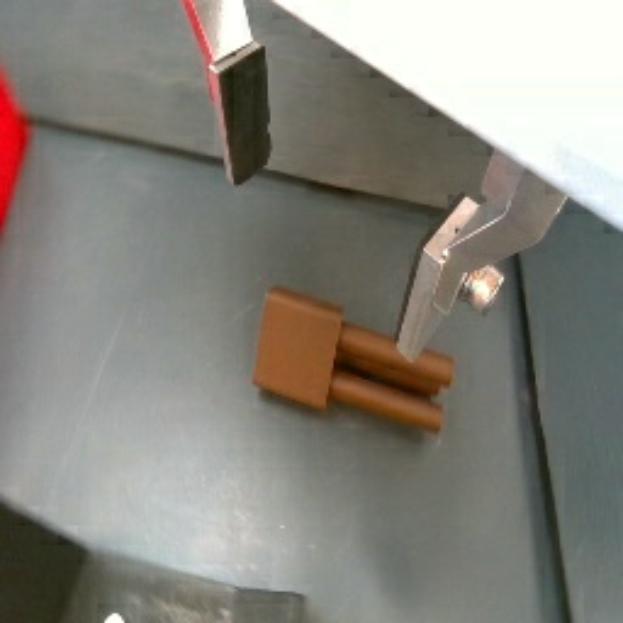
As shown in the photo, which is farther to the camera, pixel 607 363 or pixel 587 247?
pixel 587 247

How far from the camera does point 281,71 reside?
0.885ft

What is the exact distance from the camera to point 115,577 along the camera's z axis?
6.62 inches

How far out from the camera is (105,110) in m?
0.29

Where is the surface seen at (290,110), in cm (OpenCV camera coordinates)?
(-1.0, -10.9, 27.4)

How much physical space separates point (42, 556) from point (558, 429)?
24.2 cm

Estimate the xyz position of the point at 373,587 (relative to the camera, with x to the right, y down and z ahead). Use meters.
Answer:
(0.033, 0.098, 0.178)

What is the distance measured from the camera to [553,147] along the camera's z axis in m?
0.06

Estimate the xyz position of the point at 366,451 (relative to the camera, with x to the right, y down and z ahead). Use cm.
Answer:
(3.4, 5.7, 20.6)

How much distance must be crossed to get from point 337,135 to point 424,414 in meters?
0.16

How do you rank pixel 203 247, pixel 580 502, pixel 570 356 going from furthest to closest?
pixel 203 247, pixel 570 356, pixel 580 502

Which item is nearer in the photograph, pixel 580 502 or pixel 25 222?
pixel 580 502

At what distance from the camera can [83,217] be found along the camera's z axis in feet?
0.87

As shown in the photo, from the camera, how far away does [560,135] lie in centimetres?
6.1

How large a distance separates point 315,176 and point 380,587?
0.667 feet

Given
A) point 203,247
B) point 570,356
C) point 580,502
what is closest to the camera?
point 580,502

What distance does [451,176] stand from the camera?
10.60 inches

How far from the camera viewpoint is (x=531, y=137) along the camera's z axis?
6.4 centimetres

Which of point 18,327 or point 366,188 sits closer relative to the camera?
point 18,327

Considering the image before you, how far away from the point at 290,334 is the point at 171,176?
15.7 cm

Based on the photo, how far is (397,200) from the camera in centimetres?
28.1

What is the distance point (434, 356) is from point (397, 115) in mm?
140

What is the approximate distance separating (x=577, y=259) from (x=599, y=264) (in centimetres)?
1.2
